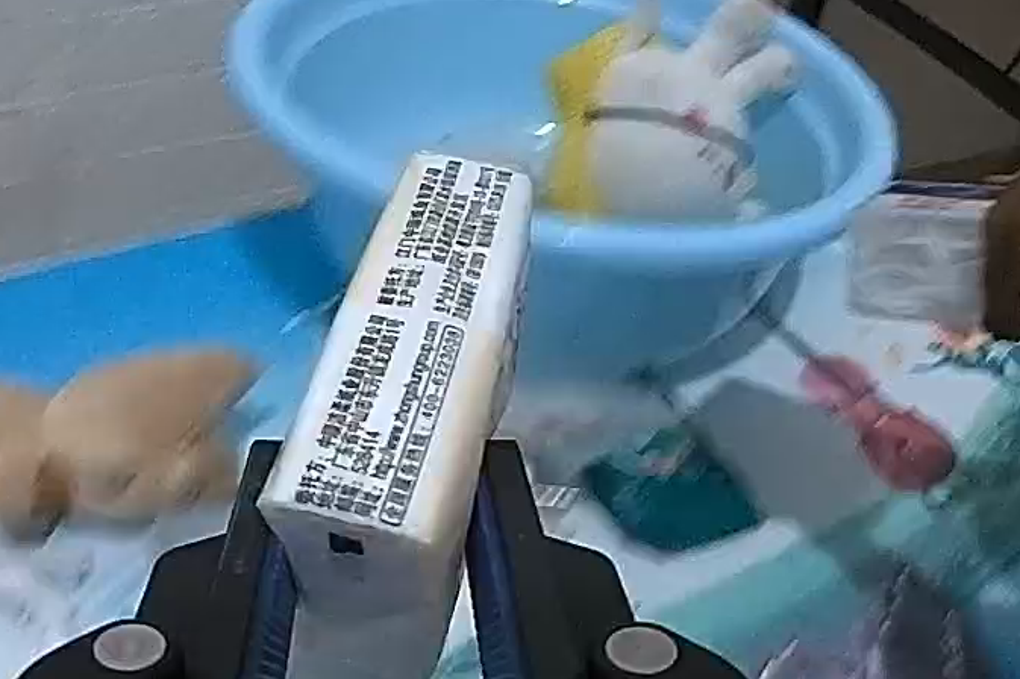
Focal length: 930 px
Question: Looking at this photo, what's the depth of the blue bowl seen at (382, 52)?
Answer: Depth: 0.417 m.

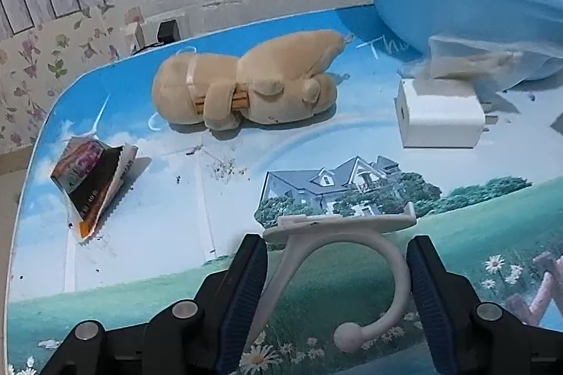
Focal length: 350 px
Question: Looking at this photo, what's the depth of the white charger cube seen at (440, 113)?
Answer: Depth: 0.181 m.

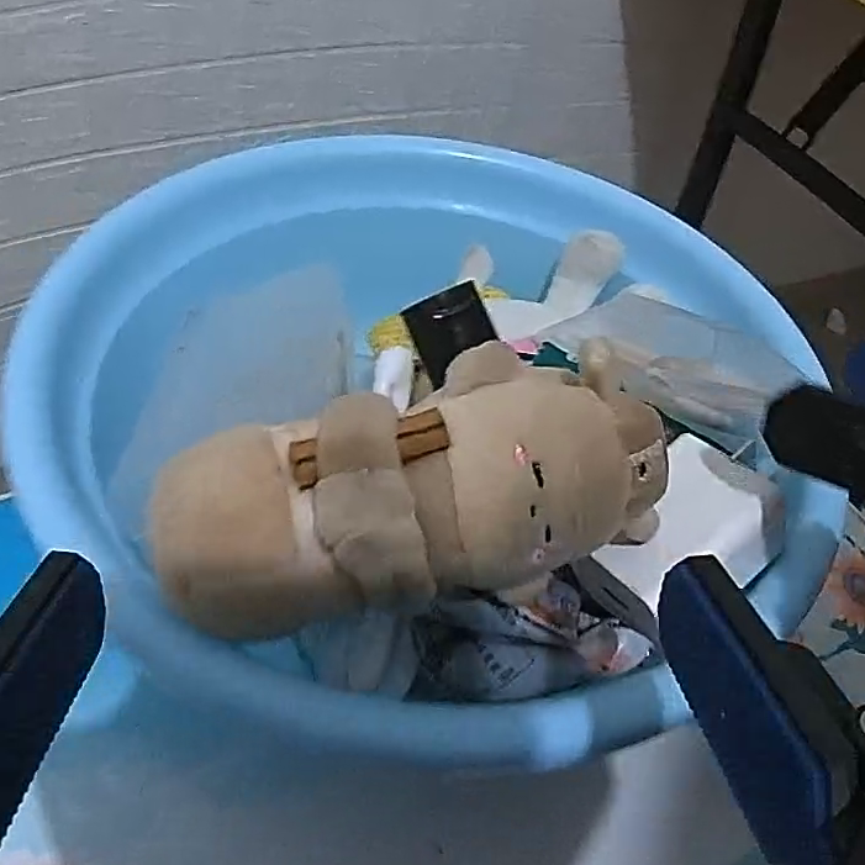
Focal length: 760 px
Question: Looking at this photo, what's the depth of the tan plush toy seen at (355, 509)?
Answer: Depth: 0.135 m.

